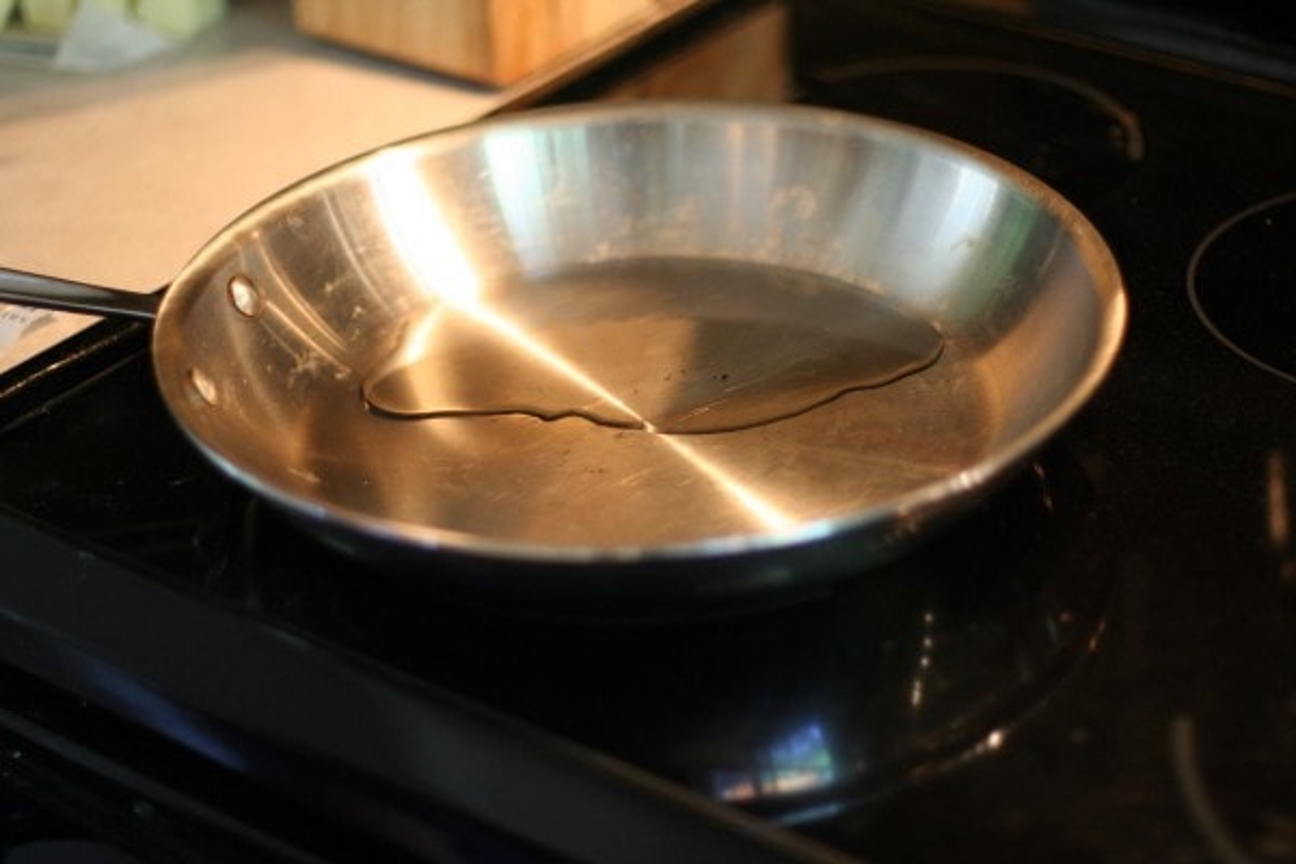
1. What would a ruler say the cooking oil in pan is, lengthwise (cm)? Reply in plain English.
The actual length of the cooking oil in pan is close to 18.4 centimetres.
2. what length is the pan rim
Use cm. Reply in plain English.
Physically, the pan rim is about 24.7 centimetres in length.
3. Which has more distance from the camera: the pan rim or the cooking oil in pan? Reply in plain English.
Comparing how far the cooking oil in pan and the pan rim are from the camera, the farther is the cooking oil in pan.
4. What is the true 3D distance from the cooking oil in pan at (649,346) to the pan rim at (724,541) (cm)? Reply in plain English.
Going straight from the cooking oil in pan at (649,346) to the pan rim at (724,541) covers 18.3 centimetres.
